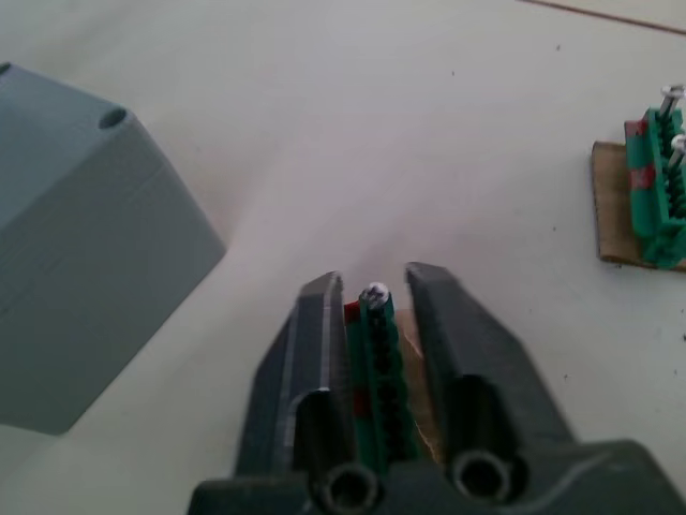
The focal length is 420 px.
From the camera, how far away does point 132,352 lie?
12.4 cm

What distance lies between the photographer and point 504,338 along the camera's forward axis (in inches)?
2.81

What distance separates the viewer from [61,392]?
0.355 feet

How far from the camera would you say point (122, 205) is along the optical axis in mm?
100

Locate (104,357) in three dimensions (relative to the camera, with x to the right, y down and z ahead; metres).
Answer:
(-0.067, 0.029, 0.116)

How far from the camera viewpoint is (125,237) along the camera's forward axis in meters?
0.105

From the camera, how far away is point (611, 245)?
11.9 centimetres

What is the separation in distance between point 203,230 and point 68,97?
4.8cm

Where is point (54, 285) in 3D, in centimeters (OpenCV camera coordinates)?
(-6.7, 0.7, 9.4)

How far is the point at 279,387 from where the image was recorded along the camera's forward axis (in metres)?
0.067

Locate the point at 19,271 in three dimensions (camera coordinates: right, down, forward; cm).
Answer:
(-6.8, 0.4, 8.6)

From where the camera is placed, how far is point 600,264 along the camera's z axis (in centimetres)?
12.0

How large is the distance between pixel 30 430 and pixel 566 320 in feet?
0.470

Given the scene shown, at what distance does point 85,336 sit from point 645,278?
15.2cm

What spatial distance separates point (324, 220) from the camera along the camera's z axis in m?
0.141

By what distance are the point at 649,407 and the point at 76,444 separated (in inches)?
5.72

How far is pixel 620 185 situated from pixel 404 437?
0.103 metres

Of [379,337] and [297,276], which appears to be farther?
[297,276]

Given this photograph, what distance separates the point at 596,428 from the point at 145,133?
126mm

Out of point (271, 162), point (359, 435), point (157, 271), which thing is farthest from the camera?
point (271, 162)

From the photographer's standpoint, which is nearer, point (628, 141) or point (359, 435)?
point (359, 435)

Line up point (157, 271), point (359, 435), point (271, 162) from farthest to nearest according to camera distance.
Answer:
point (271, 162)
point (157, 271)
point (359, 435)
